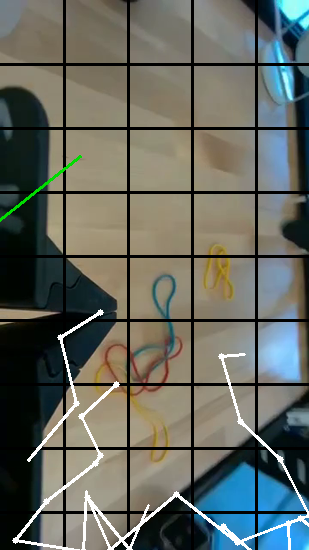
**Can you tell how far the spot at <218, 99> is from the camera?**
Estimated at 40.7 centimetres.

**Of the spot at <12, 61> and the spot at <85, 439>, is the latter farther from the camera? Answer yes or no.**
yes

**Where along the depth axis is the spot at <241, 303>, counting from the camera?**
43.7 centimetres, roughly.

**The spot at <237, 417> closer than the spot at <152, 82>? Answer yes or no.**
no

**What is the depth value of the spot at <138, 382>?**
I'd estimate 30.7 centimetres.

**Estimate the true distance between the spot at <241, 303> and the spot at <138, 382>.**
Just about 21.7 centimetres.

